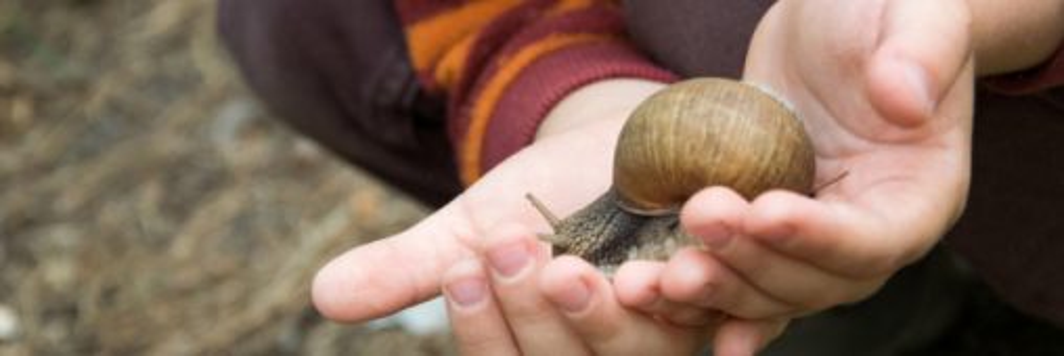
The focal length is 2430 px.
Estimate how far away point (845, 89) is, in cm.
48.0
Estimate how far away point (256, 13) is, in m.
0.69
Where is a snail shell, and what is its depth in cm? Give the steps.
Position in the image: (708, 145)
Endpoints: (614, 158), (805, 135)
Apparent size = √((805 - 614)² + (158 - 135)²) = 192 px
True size ≈ 3.9 cm
Depth = focal length · true size / apparent size = 2430 · 3.9 / 192 = 49.4 cm
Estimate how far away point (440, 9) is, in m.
0.65
